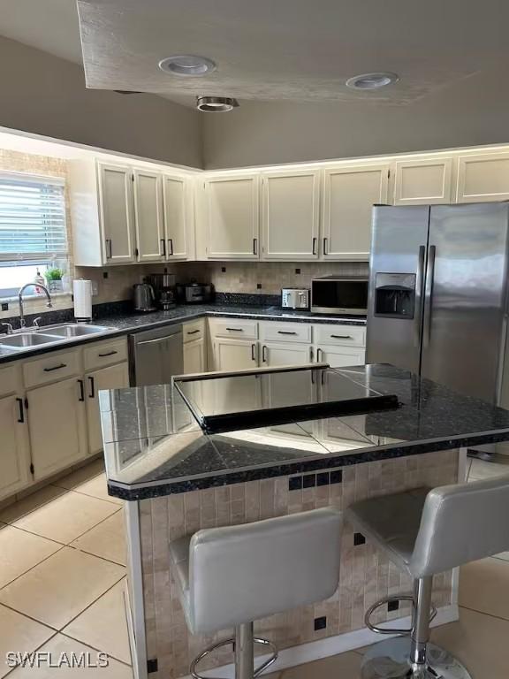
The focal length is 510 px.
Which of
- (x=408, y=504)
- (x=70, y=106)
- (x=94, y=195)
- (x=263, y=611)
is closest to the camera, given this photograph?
(x=263, y=611)

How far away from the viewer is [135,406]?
2.05 meters

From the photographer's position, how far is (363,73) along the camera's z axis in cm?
193

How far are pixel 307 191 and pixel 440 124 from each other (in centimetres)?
120

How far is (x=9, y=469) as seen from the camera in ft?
10.0

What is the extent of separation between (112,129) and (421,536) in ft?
11.3

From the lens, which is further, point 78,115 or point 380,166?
point 380,166

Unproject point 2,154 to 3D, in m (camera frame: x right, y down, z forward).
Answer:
(-1.79, -1.32, 3.65)

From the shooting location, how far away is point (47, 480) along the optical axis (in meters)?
3.47

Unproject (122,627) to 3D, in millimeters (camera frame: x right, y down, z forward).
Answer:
(-559, 1218, 2178)

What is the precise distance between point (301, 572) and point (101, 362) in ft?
8.77

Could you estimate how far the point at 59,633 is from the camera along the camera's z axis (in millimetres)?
2152

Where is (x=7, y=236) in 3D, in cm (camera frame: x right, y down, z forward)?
(-183, -76, 380)

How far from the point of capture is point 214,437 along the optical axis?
169 cm

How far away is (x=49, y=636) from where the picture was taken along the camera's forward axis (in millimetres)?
2139

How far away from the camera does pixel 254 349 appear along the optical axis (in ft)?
15.4

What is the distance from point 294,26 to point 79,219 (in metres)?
3.04

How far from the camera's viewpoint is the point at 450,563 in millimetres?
1551

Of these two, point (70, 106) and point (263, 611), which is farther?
point (70, 106)

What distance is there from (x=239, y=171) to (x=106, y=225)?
1431 millimetres

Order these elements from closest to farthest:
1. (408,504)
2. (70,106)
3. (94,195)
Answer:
(408,504) → (70,106) → (94,195)

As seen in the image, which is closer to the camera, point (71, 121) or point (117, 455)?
point (117, 455)

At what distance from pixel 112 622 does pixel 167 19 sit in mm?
2270
